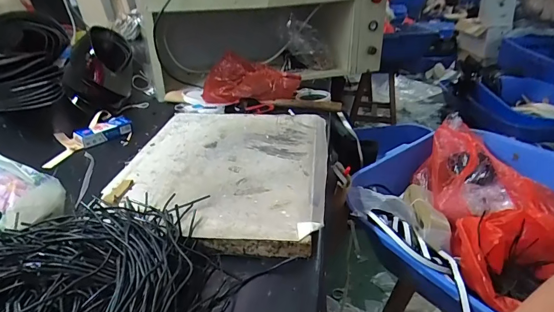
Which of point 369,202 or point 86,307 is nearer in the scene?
point 86,307

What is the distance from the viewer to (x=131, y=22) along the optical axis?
1.299 meters

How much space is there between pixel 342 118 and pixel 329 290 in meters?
0.672

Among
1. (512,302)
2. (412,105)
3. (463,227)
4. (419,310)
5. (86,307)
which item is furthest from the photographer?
(412,105)

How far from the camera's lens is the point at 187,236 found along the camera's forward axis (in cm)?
43.4

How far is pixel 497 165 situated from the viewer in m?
0.781

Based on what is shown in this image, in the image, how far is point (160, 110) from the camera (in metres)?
0.913

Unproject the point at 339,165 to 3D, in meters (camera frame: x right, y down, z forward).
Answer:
(0.120, 0.019, 0.715)

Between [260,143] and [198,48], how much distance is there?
636 millimetres

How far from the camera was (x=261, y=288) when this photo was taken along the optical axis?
39.2cm

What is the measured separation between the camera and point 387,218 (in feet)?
2.401

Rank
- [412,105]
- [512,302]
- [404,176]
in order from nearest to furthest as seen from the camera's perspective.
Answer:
[512,302], [404,176], [412,105]

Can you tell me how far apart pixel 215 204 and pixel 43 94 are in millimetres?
487

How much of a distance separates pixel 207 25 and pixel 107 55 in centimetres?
28.3

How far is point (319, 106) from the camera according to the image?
2.784 feet

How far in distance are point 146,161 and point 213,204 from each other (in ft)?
0.593

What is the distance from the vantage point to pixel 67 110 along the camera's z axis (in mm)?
820

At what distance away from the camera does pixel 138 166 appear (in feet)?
1.947

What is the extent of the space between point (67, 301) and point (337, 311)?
993mm

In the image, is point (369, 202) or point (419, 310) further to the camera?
point (419, 310)

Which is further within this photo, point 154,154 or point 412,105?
point 412,105

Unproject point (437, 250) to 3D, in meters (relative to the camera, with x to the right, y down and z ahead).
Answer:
(0.282, 0.167, 0.656)

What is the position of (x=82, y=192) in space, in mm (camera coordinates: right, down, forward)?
(-295, 56, 568)
